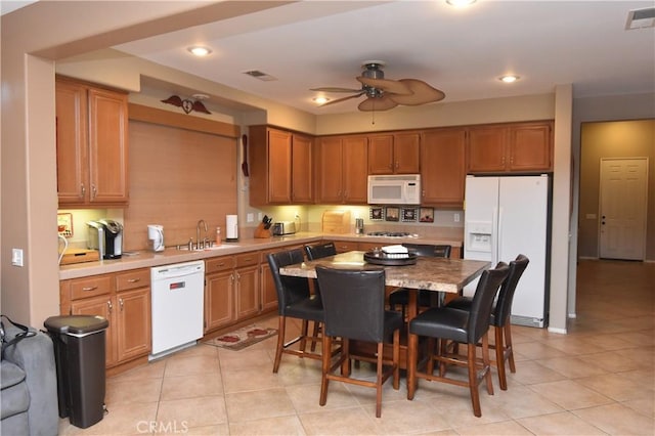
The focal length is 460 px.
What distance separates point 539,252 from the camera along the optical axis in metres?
4.92

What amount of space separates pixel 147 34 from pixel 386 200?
392cm

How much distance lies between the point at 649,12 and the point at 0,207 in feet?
14.4

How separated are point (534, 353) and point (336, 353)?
72.4 inches

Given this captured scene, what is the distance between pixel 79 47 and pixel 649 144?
10.4m

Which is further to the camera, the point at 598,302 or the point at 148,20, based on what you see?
the point at 598,302

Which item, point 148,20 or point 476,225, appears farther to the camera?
point 476,225

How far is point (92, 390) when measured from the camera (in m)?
2.79

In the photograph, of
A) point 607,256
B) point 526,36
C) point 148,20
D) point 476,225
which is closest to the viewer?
point 148,20

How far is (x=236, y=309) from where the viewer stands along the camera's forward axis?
4.71m

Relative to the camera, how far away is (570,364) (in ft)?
12.6

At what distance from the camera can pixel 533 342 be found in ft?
14.6

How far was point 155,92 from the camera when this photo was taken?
4.45 meters

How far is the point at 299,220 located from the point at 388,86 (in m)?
3.58

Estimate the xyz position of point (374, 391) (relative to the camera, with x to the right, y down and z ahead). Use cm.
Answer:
(33, 124, 330)

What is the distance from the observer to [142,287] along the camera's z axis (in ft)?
12.1

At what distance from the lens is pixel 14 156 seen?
9.59ft

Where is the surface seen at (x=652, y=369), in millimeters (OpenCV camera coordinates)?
(2631, 1230, 3738)

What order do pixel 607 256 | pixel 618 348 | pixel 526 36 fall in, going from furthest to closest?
pixel 607 256
pixel 618 348
pixel 526 36

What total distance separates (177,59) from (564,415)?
3.96 m

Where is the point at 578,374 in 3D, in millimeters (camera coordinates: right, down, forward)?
(1980, 1230, 3639)

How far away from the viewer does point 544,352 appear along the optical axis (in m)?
4.14

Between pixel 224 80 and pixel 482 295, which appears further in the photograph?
pixel 224 80
